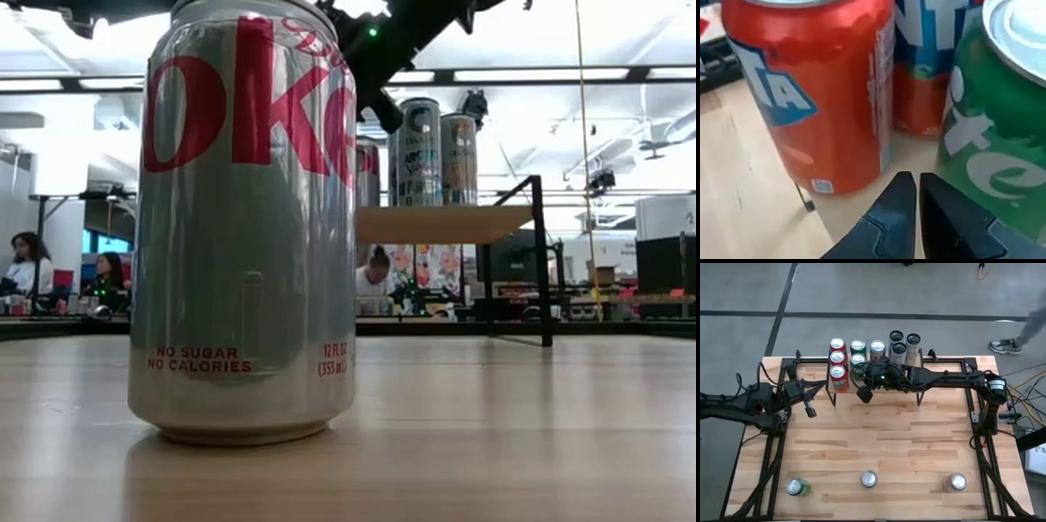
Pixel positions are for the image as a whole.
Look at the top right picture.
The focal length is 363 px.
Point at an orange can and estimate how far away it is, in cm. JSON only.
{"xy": [808, 56], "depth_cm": 12.0}
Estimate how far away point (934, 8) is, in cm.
14.5
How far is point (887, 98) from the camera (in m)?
0.162
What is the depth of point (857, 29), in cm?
12.1
